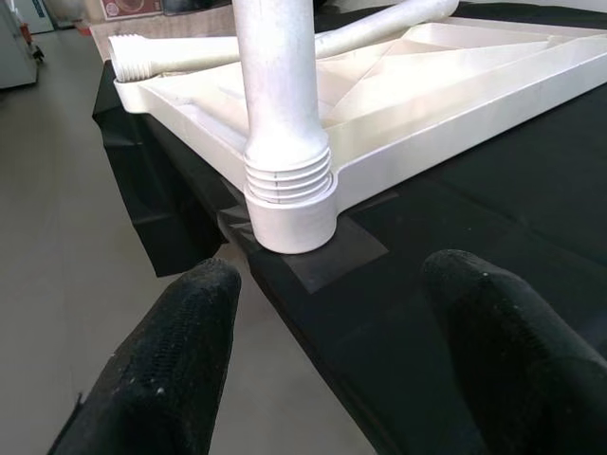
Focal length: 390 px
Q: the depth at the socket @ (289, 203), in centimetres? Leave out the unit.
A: 20.7
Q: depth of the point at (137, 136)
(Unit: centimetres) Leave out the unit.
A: 71.8
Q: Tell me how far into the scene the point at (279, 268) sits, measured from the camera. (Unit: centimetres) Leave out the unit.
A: 22.8
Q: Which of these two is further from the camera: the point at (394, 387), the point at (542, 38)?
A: point at (542, 38)
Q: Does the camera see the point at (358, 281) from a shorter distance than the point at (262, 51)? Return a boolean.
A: false
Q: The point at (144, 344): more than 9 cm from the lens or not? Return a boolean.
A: false
